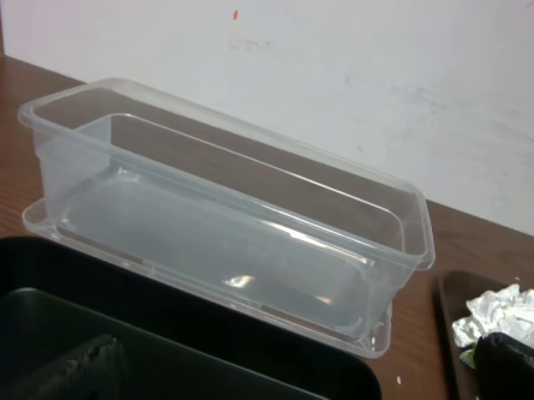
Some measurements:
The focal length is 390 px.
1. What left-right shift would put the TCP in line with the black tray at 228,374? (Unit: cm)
Left by 4.8 cm.
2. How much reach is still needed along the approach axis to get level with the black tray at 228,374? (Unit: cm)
12.3 cm.
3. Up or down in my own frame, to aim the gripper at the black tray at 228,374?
Down.
